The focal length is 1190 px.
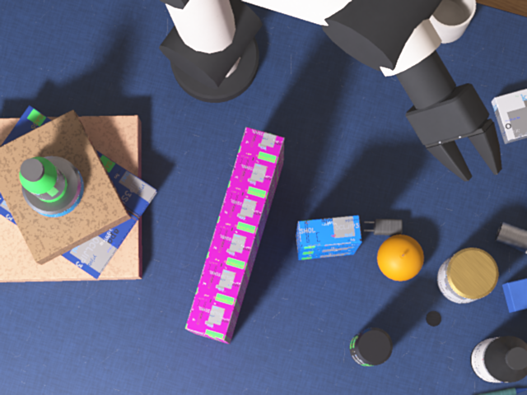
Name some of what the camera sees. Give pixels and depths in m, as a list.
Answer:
- box (237,236): 1.622 m
- bottle (43,178): 1.583 m

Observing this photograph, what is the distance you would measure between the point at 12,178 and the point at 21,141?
0.180ft

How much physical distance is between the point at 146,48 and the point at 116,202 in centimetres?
28.4

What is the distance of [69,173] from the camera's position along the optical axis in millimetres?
1696

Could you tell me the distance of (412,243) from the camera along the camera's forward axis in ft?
5.792

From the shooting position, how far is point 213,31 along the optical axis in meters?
1.607

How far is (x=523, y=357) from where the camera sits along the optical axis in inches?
62.84

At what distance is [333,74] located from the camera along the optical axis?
186.2 centimetres

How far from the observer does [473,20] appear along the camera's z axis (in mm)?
1873

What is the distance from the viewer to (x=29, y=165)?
1.566m

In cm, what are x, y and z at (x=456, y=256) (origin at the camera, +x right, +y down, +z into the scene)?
(27.8, 8.5, 170.8)

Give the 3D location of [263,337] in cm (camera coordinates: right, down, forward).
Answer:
(-0.1, 21.3, 180.2)

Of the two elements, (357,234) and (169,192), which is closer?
(357,234)

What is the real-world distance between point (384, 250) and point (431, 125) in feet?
1.155

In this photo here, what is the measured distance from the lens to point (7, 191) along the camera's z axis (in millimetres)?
1729

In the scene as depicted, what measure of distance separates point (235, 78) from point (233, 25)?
0.170 m

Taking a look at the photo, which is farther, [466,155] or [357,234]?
[466,155]

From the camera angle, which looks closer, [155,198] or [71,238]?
[71,238]
